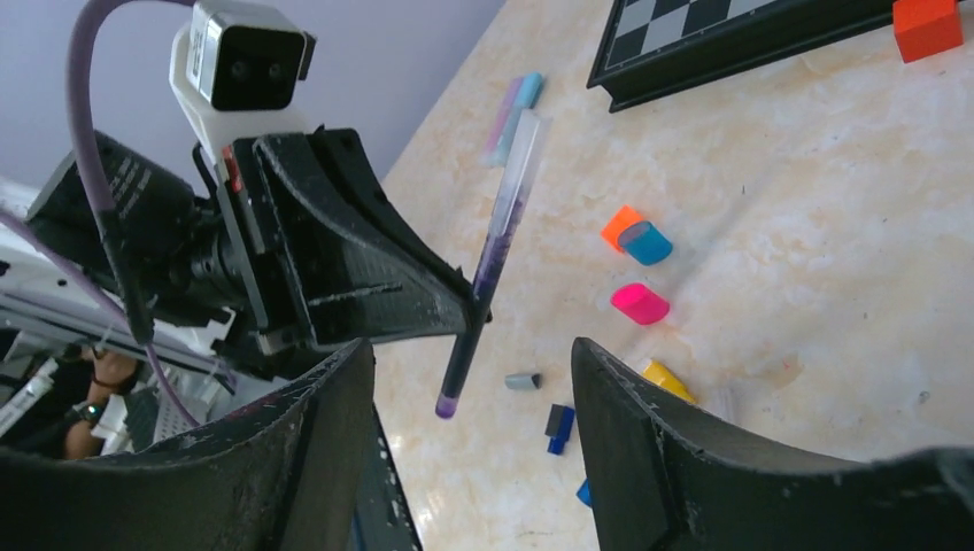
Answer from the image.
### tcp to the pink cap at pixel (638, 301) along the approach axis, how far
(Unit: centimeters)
11.1 cm

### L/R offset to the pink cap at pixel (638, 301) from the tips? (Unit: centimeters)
right by 9.9 cm

